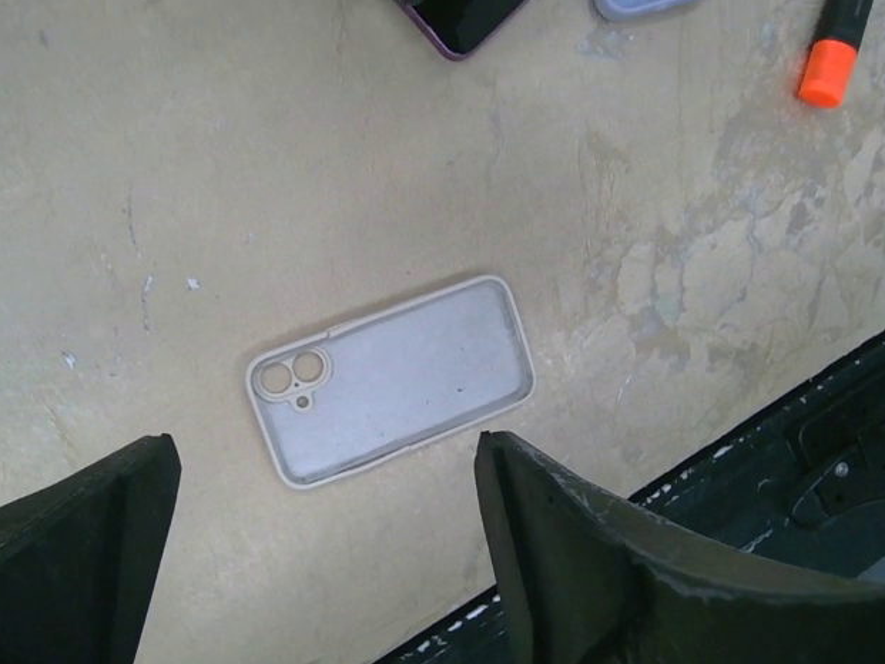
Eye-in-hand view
What's the camera depth reading for the orange marker (mm)? Number only.
365

How far must the jaws travel forward to reach the level of the phone case seen at (416, 371) (mm)? Number only.
133

Sideways, where's the orange marker compared to the fingertips (mm)? Number only. Use signs: + is right.
+293

Which way must you shift to be aligned with the phone case seen at (416, 371): left or right?
right

